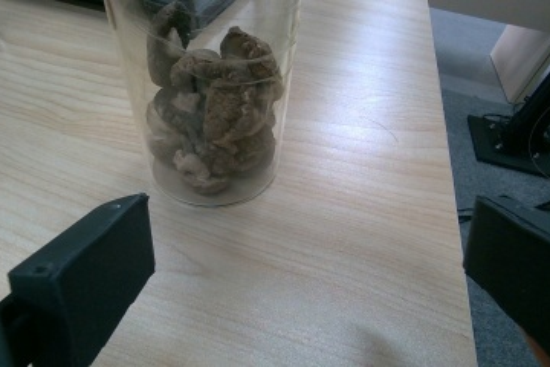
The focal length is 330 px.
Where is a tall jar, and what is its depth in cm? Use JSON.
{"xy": [208, 49], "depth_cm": 10.3}
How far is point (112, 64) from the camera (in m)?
0.22
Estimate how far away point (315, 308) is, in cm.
12.2
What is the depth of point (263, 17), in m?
0.10
